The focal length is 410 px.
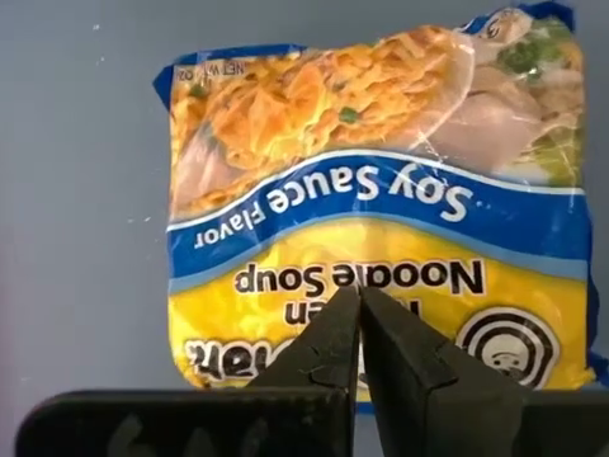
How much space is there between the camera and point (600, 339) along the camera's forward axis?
11.0 cm

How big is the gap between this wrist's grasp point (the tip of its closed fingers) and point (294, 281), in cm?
1.9

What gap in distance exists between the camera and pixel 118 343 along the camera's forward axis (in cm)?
16.4

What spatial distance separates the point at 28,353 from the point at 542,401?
20.4 cm

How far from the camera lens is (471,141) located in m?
0.100

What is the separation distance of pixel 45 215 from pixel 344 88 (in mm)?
148

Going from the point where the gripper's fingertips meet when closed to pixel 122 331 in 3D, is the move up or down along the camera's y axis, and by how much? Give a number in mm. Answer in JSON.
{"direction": "down", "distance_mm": 21}

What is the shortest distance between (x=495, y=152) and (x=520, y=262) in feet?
0.088

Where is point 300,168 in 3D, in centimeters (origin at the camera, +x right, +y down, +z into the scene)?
(-0.1, -1.7, 11.3)

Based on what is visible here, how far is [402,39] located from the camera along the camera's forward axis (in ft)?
0.357

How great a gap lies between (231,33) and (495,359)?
148mm

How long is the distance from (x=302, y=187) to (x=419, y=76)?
0.042 m

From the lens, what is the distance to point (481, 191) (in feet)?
0.322

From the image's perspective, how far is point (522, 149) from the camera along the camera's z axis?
0.096 m

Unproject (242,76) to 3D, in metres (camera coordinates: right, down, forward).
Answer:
(-0.019, -0.046, 0.126)

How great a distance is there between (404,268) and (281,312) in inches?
1.39

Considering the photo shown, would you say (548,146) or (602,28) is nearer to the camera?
(548,146)

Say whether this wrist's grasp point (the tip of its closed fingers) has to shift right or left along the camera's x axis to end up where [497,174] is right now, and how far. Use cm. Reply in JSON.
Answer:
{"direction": "right", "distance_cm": 3.2}

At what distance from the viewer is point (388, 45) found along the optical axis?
0.110m

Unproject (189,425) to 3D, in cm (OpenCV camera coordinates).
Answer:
(-1.0, 1.7, 3.6)

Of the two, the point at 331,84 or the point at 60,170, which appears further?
the point at 60,170

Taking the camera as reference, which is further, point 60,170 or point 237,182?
point 60,170

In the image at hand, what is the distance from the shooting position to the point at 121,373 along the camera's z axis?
6.37 inches

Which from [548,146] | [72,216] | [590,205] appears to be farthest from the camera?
[72,216]

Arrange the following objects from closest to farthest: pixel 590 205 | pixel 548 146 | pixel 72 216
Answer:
pixel 548 146 → pixel 590 205 → pixel 72 216

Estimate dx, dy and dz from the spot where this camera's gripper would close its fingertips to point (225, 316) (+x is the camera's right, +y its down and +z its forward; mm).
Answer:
(-37, 5, 8)

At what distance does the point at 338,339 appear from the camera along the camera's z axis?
0.074m
